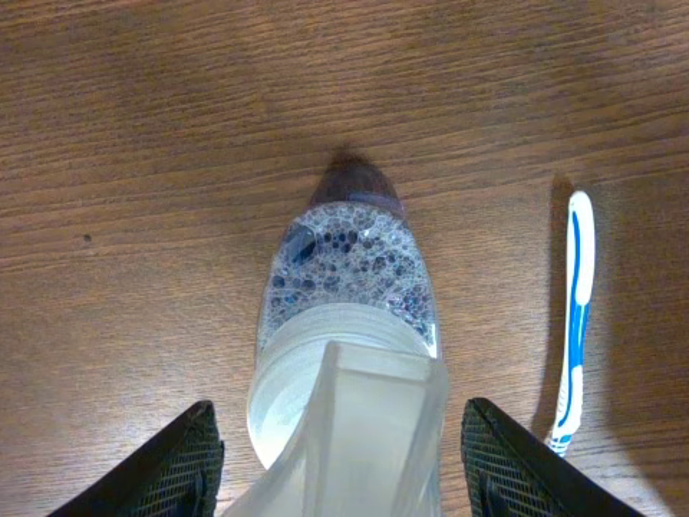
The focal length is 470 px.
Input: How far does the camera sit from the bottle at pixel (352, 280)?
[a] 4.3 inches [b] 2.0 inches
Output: [a] 4.3 inches
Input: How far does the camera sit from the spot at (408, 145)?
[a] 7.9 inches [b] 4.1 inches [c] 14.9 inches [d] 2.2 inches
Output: [a] 7.9 inches
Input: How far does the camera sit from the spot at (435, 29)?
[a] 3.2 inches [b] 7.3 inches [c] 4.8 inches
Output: [b] 7.3 inches
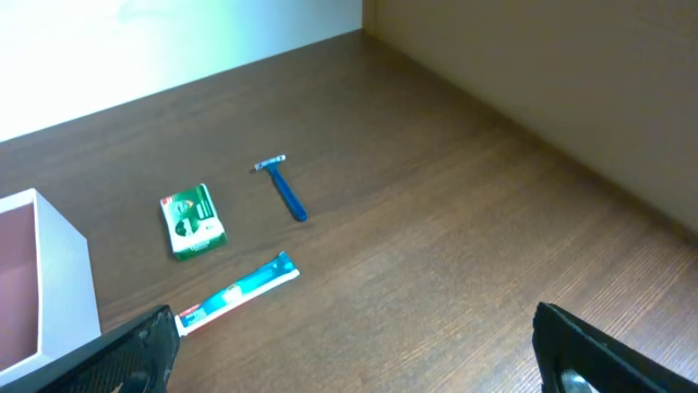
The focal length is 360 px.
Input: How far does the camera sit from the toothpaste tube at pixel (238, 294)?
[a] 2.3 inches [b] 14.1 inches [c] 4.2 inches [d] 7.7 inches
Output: [b] 14.1 inches
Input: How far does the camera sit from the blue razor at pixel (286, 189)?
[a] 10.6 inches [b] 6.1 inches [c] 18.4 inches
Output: [c] 18.4 inches
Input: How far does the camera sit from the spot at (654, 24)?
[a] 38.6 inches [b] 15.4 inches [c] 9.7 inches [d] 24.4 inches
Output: [b] 15.4 inches
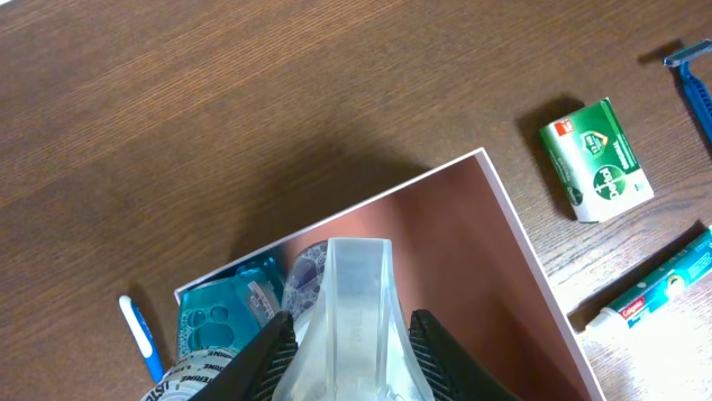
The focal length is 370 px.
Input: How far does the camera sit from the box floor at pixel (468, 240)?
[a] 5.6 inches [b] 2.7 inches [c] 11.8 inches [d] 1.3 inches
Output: [c] 11.8 inches
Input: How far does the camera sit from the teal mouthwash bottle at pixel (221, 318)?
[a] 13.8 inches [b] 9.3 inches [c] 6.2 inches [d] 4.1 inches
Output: [c] 6.2 inches
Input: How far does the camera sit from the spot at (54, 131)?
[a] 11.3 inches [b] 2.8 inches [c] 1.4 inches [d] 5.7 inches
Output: [a] 11.3 inches
